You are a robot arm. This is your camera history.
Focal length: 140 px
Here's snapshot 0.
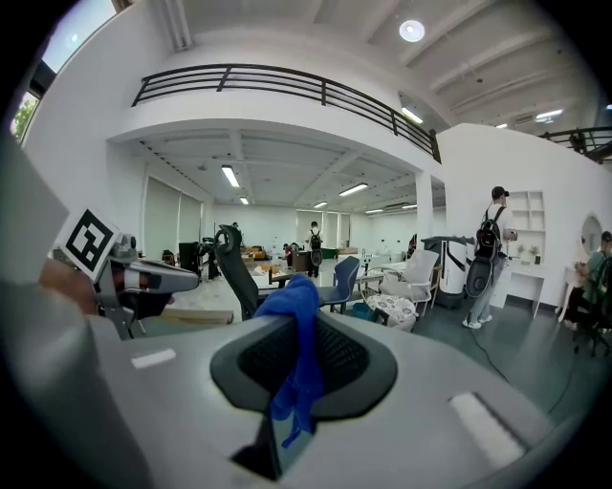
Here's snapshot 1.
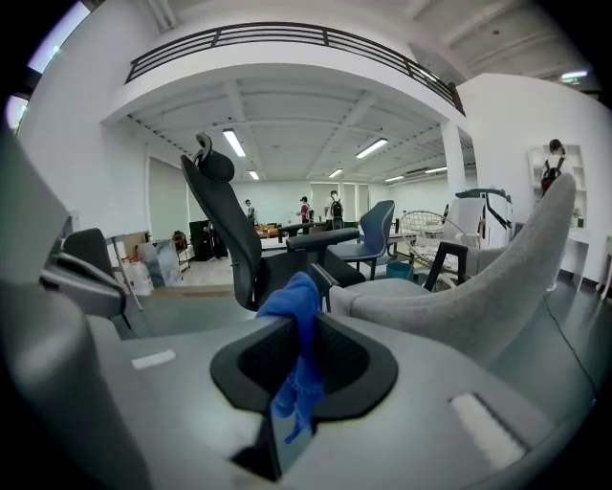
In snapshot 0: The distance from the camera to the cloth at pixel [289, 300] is 0.3 feet.
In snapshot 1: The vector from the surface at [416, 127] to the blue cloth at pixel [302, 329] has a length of 13.1 feet.
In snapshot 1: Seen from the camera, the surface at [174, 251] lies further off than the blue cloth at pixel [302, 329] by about 6.4 feet.
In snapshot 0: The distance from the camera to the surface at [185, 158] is 7.1 feet.
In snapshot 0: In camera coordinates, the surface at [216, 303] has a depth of 7.6 feet.
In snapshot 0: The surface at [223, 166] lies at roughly 7.4 feet from the camera.
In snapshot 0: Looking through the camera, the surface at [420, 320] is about 4.6 feet away.
